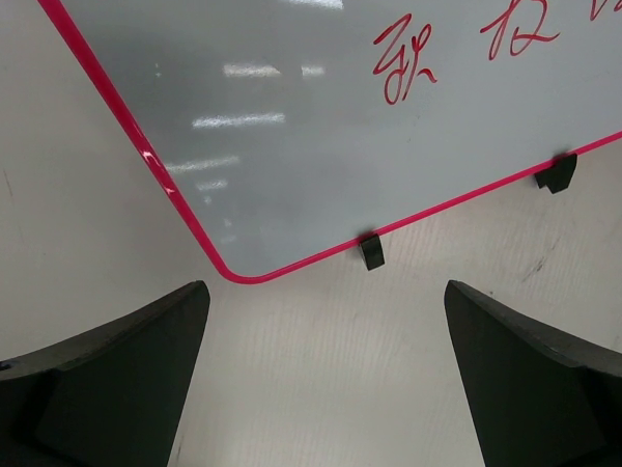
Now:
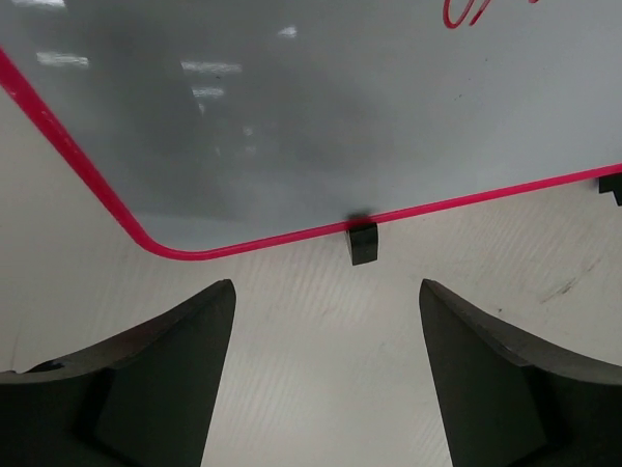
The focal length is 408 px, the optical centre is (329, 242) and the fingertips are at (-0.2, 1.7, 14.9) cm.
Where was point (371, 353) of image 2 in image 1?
[397, 343]
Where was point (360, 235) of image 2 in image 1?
[368, 245]
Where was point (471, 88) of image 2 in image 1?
[415, 134]
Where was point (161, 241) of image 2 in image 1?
[234, 270]
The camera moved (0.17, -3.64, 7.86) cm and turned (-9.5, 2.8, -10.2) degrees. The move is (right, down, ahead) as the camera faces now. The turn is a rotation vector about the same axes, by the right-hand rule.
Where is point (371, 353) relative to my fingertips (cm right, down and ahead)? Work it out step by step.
Match in image 1: (397, 343)
Lens distortion: small
Corrected for the turn = (397, 343) rotated by (9.5, -2.8, 10.2) degrees = (363, 282)
Disparity in y = 282 - 353 = -71 px
Pixels from centre = 282 - 242 = 40 px
Depth = (focal length * move down - pixels from centre * move ahead) / disparity = (408 * (-3.64) - 40 * 7.86) / (-71) = (-1485.12 - 314.4) / (-71) = -1799.52 / (-71) = 25.3 cm
Right of the camera = (x - centre x) * depth / focal length = (371 - 329) * 25.3 / 408 = 2.6 cm
Down from the camera = (y - centre y) * depth / focal length = (353 - 242) * 25.3 / 408 = 6.9 cm
Offset = (right, down, depth) - fingertips = (2.6, 6.9, 25.3) - (-0.2, 1.7, 14.9) = (2.8, 5.2, 10.4) cm
Would closing now pinch that exact spot? no
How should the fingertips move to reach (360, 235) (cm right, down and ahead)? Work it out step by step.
Match in image 1: (368, 245)
Lens distortion: small
Corrected for the turn = (368, 245) rotated by (9.5, -2.8, 10.2) degrees = (353, 182)
Disparity in y = 182 - 235 = -53 px
Pixels from centre = 182 - 242 = -60 px
Depth = (focal length * move down - pixels from centre * move ahead) / disparity = (408 * (-3.64) - (-60) * 7.86) / (-53) = (-1485.12 - (-471.6)) / (-53) = -1013.52 / (-53) = 19.1 cm
Right of the camera = (x - centre x) * depth / focal length = (360 - 329) * 19.1 / 408 = 1.5 cm
Down from the camera = (y - centre y) * depth / focal length = (235 - 242) * 19.1 / 408 = -0.3 cm
Offset = (right, down, depth) - fingertips = (1.5, -0.3, 19.1) - (-0.2, 1.7, 14.9) = (1.7, -2.0, 4.2) cm
Would closing now pinch that exact spot? no
